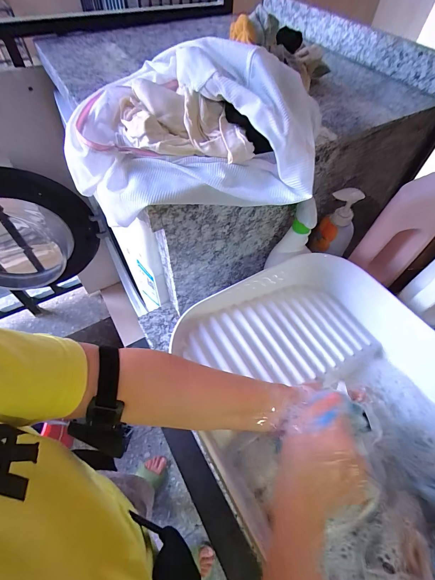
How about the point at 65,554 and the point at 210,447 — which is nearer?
the point at 65,554

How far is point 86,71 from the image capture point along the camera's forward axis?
23.41 inches

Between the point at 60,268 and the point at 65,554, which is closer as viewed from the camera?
the point at 65,554

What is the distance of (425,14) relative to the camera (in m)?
1.851

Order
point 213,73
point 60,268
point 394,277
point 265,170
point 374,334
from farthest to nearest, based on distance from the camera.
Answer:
point 60,268 → point 394,277 → point 374,334 → point 265,170 → point 213,73

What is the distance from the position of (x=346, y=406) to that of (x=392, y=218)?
1.100 ft

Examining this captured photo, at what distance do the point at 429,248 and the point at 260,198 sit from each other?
1.139 feet

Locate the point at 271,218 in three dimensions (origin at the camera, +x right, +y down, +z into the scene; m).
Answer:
(0.099, -0.131, 0.517)

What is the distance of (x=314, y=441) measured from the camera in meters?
0.286

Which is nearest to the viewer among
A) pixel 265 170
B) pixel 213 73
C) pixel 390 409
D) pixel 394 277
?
pixel 213 73

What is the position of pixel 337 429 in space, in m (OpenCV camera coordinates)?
(0.123, 0.143, 0.288)

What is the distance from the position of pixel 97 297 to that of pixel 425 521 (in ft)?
4.587

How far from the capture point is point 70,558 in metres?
0.243

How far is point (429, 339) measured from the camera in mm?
445

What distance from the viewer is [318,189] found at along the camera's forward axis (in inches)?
20.76

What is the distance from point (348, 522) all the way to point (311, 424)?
0.191 m

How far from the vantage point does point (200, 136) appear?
1.306ft

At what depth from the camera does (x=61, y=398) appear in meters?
0.242

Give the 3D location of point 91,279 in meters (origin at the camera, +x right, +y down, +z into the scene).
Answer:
(-0.606, -0.049, 1.350)

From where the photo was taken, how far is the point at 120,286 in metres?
1.401

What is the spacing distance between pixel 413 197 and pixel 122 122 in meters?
0.455

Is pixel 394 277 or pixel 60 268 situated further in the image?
pixel 60 268

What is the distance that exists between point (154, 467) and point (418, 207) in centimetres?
131.5
